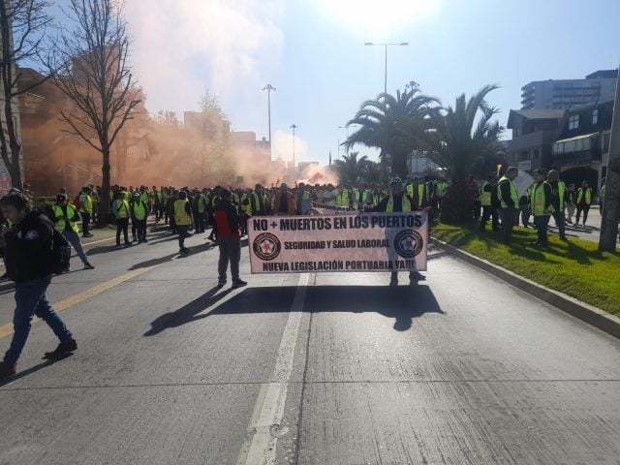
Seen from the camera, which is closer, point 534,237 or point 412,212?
point 412,212

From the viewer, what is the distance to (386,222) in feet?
26.8

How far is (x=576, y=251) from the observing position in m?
10.4

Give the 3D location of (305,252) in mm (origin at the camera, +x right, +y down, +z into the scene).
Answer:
(-72, 328, 8359)

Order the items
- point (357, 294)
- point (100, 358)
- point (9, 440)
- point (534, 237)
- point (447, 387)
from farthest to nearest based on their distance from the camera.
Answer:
1. point (534, 237)
2. point (357, 294)
3. point (100, 358)
4. point (447, 387)
5. point (9, 440)

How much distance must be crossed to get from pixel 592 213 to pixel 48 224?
28.5m

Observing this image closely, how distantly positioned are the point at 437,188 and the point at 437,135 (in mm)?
3351

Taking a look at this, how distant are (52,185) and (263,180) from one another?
27.5m

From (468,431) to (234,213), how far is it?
236 inches

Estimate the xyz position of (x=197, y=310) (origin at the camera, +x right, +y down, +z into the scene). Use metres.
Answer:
(-1.50, 1.04, 6.74)

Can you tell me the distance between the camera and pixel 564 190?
37.4 feet

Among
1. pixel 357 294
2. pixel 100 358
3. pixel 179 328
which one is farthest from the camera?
pixel 357 294

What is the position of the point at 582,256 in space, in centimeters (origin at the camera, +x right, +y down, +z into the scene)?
(523, 45, 970)

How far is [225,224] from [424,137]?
12.7m

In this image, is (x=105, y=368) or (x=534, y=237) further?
(x=534, y=237)

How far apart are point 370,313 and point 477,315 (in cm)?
131

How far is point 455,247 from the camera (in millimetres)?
12156

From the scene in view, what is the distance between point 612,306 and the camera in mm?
5883

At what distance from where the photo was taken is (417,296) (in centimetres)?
737

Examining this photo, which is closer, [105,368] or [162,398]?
[162,398]

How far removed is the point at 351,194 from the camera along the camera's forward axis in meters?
23.4

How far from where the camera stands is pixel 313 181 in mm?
29219

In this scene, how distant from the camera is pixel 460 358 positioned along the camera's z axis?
15.3 ft
